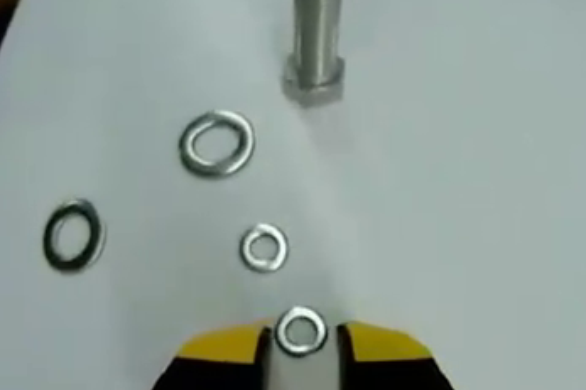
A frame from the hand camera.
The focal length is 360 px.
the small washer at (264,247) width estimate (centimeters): 2
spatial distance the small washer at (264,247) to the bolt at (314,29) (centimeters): 9
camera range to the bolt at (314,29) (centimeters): 14
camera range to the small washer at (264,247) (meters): 0.14
